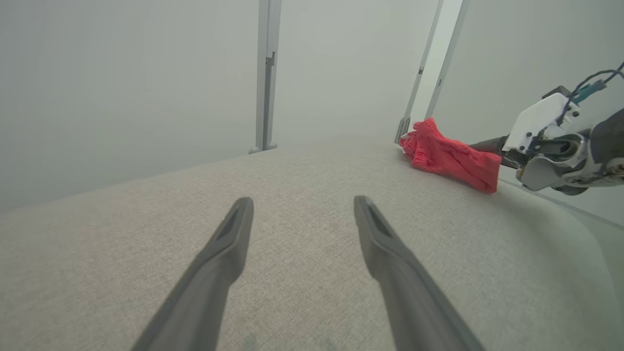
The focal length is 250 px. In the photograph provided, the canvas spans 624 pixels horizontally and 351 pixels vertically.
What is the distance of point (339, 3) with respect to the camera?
2.570 ft

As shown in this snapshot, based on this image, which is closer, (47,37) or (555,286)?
(555,286)

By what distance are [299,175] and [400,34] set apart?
3.293ft

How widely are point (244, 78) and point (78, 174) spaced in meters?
0.421

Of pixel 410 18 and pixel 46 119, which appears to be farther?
pixel 410 18

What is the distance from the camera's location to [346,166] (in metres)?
0.395

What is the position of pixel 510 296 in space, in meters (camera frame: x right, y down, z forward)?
(0.167, 0.102, 0.206)

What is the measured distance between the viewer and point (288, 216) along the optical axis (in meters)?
0.253

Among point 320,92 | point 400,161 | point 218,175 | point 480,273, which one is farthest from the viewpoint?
point 320,92

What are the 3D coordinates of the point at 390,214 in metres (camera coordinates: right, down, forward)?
(0.086, 0.043, 0.281)

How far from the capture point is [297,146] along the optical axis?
47.1 centimetres

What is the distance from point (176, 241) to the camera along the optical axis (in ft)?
0.668

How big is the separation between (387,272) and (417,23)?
1323 mm

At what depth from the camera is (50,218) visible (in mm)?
217

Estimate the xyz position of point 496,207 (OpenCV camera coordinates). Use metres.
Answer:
(0.250, 0.043, 0.343)

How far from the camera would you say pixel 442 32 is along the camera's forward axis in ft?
3.926

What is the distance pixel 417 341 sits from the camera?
54 millimetres

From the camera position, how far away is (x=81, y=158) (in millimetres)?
476

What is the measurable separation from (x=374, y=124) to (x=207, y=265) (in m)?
1.225

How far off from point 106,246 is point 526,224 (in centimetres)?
44.9

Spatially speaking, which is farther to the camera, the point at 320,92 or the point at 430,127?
the point at 320,92

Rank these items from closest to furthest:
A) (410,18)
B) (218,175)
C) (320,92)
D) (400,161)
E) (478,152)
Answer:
(218,175) → (478,152) → (400,161) → (320,92) → (410,18)

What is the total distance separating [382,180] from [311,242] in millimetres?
178
